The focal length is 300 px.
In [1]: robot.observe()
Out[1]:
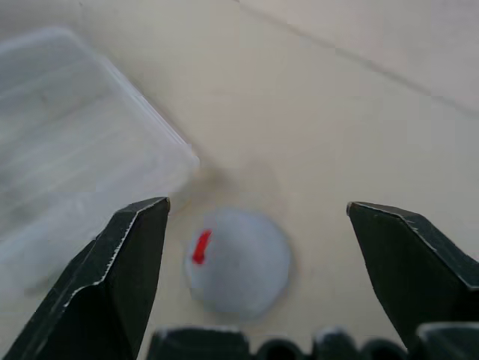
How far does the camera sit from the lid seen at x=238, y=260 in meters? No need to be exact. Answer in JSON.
{"value_m": 0.14}
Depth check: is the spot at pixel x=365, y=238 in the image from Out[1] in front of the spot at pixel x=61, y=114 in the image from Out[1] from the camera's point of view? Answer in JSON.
{"value": true}
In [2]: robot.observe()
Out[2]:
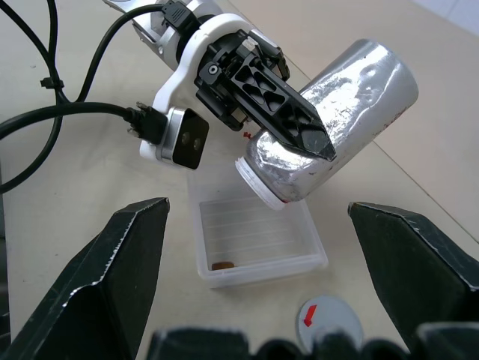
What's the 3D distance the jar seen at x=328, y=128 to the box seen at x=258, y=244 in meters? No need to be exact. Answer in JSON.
{"value_m": 0.13}
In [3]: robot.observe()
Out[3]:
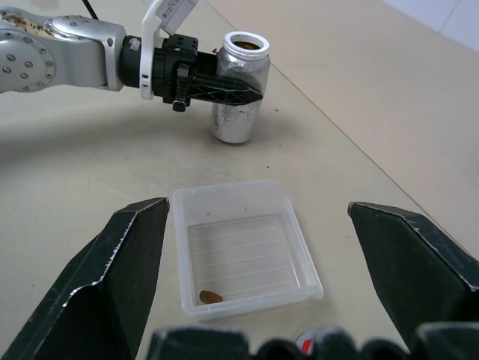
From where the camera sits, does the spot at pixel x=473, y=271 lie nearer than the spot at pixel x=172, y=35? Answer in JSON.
{"value": true}
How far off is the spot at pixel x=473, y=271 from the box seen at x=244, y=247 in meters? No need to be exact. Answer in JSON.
{"value_m": 0.21}
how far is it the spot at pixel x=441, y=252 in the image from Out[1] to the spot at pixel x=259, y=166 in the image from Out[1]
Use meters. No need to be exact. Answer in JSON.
{"value_m": 0.12}
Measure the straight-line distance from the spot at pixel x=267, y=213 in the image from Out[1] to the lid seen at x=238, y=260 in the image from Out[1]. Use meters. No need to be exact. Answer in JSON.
{"value_m": 0.03}
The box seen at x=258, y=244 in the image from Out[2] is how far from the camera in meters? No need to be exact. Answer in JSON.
{"value_m": 0.26}
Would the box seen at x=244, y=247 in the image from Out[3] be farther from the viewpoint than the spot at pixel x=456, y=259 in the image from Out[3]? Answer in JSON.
{"value": true}
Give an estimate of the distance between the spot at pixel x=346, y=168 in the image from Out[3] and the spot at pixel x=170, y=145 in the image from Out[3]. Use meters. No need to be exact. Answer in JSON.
{"value_m": 0.20}
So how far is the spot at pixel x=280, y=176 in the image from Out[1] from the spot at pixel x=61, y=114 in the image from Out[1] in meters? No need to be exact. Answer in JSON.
{"value_m": 0.15}
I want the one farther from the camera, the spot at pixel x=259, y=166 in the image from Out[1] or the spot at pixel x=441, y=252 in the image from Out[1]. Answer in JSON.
{"value": "spot at pixel x=259, y=166 in the image from Out[1]"}
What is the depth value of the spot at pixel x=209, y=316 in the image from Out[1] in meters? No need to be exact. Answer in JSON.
{"value_m": 0.13}
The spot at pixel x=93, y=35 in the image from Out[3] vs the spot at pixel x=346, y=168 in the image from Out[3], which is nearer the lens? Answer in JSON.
{"value": "spot at pixel x=93, y=35 in the image from Out[3]"}
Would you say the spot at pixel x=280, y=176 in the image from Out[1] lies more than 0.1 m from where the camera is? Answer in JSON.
{"value": true}
